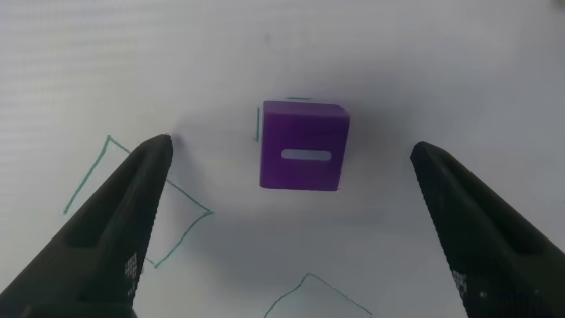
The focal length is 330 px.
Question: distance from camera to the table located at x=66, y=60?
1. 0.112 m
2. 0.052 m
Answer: 1.

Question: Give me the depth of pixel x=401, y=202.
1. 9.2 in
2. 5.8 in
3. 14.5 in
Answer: 2.

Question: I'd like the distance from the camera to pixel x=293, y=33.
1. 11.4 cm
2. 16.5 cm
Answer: 1.

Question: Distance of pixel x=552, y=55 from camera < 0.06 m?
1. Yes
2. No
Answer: 2.

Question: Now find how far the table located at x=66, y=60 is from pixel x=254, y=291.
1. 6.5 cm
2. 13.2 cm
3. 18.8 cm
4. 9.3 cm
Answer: 2.

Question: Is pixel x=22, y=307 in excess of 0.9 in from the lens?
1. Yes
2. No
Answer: 1.

